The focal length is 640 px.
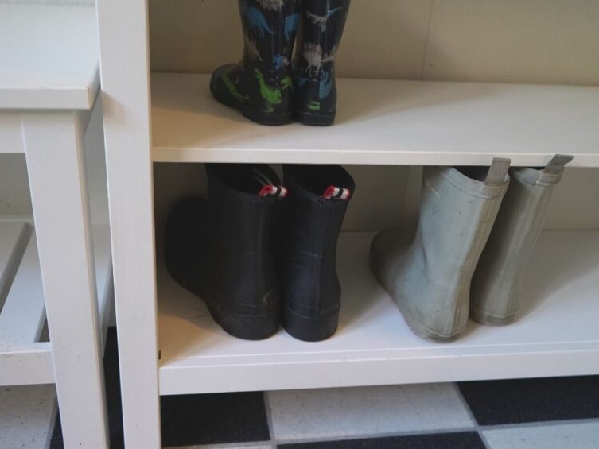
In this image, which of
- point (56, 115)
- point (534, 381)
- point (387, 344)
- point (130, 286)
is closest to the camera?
point (56, 115)

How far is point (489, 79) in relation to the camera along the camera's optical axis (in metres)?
1.04

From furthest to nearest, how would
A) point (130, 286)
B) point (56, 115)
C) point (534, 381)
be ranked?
point (534, 381) > point (130, 286) > point (56, 115)

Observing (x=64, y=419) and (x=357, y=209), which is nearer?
(x=64, y=419)

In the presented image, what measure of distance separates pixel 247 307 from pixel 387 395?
306 mm

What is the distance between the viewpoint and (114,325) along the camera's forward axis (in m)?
1.07

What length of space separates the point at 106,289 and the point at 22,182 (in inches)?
9.2

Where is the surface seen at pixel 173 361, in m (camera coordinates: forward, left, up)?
(0.80, 0.16, -0.17)

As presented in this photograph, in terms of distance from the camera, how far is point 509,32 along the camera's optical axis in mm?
1010

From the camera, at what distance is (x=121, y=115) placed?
2.06 feet

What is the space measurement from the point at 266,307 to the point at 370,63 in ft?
1.40

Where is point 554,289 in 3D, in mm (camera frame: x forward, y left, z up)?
(1016, -407, -104)

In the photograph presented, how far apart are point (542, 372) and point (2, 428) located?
2.48ft

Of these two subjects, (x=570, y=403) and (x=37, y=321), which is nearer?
(x=37, y=321)

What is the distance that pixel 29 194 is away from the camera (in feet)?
3.34

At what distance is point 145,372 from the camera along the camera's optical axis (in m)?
0.78

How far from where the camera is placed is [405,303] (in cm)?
90

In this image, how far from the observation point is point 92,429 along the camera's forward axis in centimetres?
81

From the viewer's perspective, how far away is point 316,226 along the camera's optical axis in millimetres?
787

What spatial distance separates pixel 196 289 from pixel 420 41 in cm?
51

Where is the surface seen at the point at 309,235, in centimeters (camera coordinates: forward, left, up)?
(80, -1, -1)

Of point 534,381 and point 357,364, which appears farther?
point 534,381

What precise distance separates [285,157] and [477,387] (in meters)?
0.55
